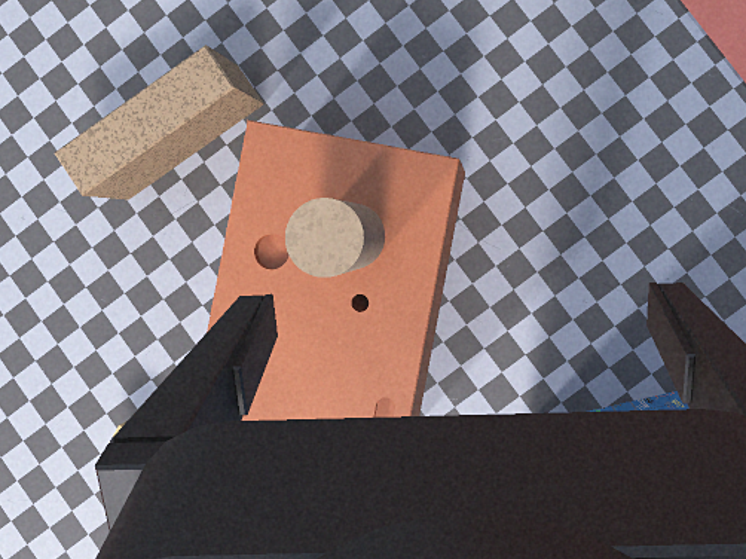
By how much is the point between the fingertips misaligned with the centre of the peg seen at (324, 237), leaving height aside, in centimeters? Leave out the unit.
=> 4.4
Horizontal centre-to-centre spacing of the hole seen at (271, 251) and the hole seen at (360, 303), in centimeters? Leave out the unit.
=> 3.6
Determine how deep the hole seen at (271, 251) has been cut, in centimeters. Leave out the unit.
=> 0.4
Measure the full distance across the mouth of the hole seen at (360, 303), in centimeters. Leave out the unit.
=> 0.6
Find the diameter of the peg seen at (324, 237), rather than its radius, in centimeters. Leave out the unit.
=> 2.3
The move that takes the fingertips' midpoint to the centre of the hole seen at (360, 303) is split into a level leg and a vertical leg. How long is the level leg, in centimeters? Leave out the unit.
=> 3.9
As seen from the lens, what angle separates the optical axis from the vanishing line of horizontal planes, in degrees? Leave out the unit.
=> 81
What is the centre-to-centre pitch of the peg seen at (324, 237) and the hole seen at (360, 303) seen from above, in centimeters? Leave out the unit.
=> 2.3
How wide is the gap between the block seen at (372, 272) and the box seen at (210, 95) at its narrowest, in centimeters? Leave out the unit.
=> 2.0
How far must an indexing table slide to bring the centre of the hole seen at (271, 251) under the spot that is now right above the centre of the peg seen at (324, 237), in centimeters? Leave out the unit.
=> 2.9
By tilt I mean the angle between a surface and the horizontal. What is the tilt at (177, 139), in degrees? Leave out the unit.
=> 89
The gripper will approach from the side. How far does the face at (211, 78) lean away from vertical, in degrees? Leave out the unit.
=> 90
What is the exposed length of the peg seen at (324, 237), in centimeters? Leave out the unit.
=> 4.8
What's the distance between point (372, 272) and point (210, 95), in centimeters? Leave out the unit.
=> 9.7
